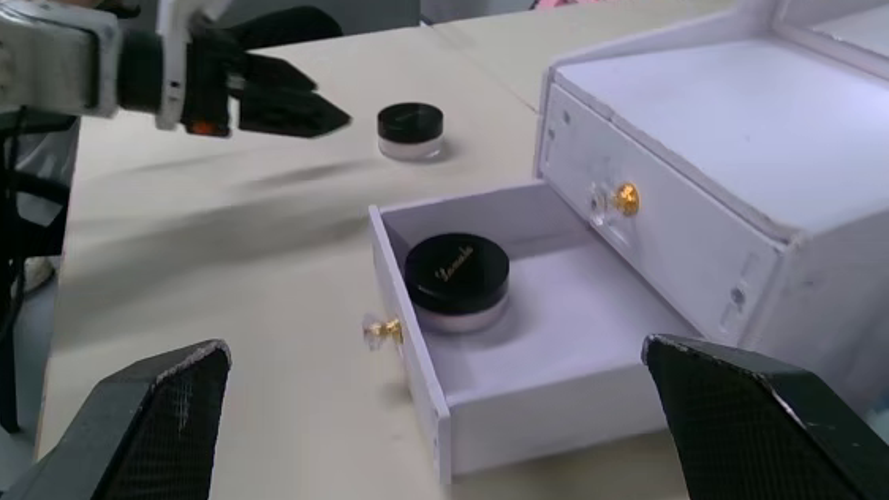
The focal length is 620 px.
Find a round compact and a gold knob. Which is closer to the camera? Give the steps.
Round compact: pixel (454, 271), depth ≈ 32.1 cm
Gold knob: pixel (627, 196), depth ≈ 27.0 cm
Comparison: 27.0 < 32.1
Answer: gold knob
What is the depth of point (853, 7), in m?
0.353
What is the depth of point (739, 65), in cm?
31.1
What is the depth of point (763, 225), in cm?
20.8
